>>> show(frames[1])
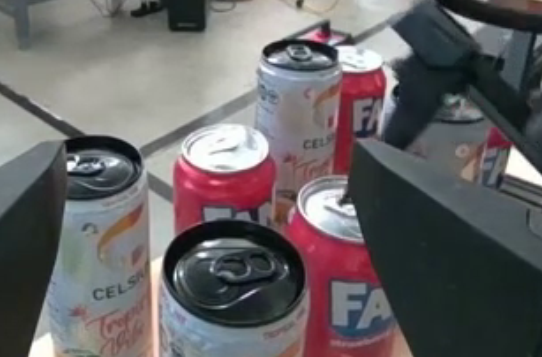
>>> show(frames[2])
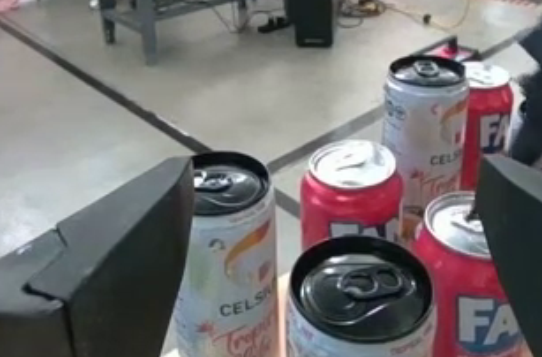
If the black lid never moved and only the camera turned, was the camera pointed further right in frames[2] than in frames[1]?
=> no
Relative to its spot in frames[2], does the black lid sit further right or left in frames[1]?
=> left
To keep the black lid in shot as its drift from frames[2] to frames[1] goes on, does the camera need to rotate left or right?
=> left
